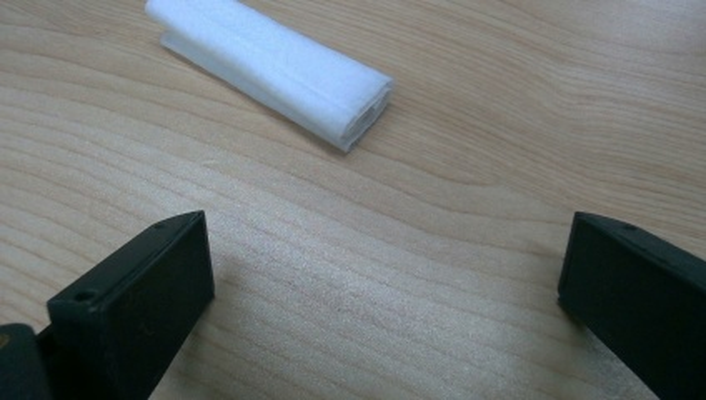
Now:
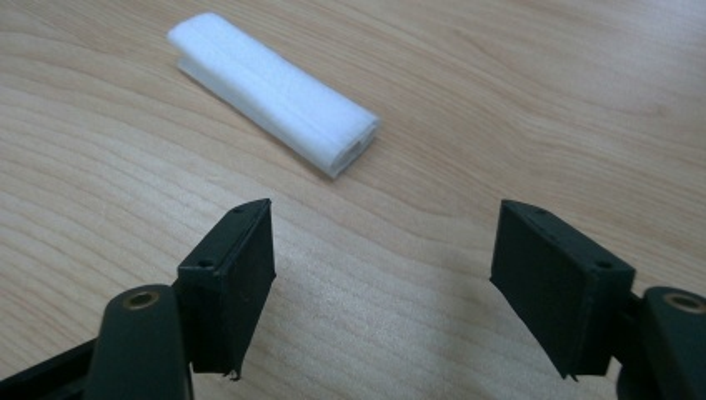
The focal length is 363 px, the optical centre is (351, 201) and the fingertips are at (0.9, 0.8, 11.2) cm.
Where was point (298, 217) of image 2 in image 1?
[309, 199]
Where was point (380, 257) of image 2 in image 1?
[407, 237]
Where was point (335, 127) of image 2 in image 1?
[343, 92]
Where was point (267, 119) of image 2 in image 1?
[264, 90]
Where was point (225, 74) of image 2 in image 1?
[213, 43]
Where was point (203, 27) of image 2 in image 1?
out of view
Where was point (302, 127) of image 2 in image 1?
[306, 95]
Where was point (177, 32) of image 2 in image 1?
[156, 2]
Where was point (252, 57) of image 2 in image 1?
[242, 22]
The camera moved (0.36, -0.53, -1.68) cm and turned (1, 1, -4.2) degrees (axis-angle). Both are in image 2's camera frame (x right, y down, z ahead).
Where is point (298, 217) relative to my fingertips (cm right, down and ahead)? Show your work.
In image 1: (309, 199)
Lens distortion: small
Corrected for the turn = (309, 199) rotated by (-1, -1, 4.2) degrees = (303, 202)
Disparity in y = 202 - 217 = -15 px
Pixels from centre = 202 - 201 = 1 px
Depth = (focal length * move down - pixels from centre * move ahead) / disparity = (363 * (-0.53) - 1 * (-1.68)) / (-15) = (-192.39 - (-1.68)) / (-15) = -190.71 / (-15) = 12.7 cm
Right of the camera = (x - centre x) * depth / focal length = (298 - 351) * 12.7 / 363 = -1.9 cm
Down from the camera = (y - centre y) * depth / focal length = (217 - 201) * 12.7 / 363 = 0.6 cm
Offset = (right, down, depth) - fingertips = (-1.9, 0.6, 12.7) - (0.9, 0.8, 11.2) = (-2.8, -0.2, 1.5) cm
Between the fingers? maybe
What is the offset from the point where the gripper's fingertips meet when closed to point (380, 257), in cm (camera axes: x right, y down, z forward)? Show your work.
In image 1: (407, 237)
Lens distortion: small
Corrected for the turn = (407, 237) rotated by (-1, -1, 4.2) degrees = (398, 247)
Disparity in x = 398 - 380 = 18 px
Pixels from centre = 398 - 351 = 47 px
Depth = (focal length * move right - pixels from centre * move ahead) / disparity = (363 * 0.36 - 47 * (-1.68)) / 18 = (130.68 - (-78.96)) / 18 = 209.64 / 18 = 11.6 cm
Right of the camera = (x - centre x) * depth / focal length = (380 - 351) * 11.6 / 363 = 0.9 cm
Down from the camera = (y - centre y) * depth / focal length = (257 - 201) * 11.6 / 363 = 1.8 cm
Offset = (right, down, depth) - fingertips = (0.9, 1.8, 11.6) - (0.9, 0.8, 11.2) = (0.0, 1.0, 0.4) cm
Between the fingers? maybe
